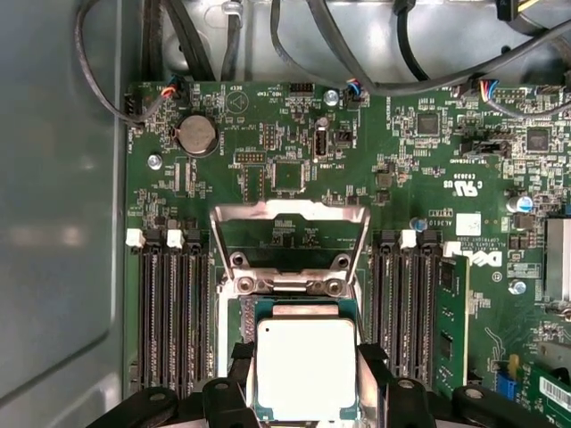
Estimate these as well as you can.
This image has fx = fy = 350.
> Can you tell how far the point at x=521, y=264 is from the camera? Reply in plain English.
Close to 186 mm.
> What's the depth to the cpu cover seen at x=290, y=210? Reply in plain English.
Estimated at 188 mm.
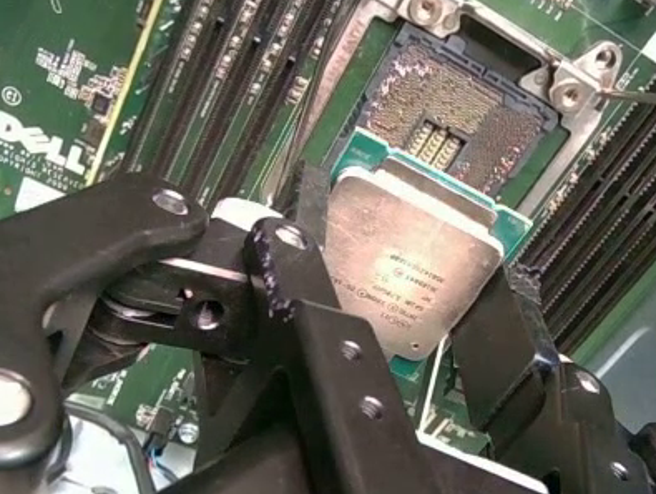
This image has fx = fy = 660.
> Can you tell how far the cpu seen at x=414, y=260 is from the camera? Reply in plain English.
Close to 145 mm.
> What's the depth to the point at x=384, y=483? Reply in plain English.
Estimated at 67 mm.
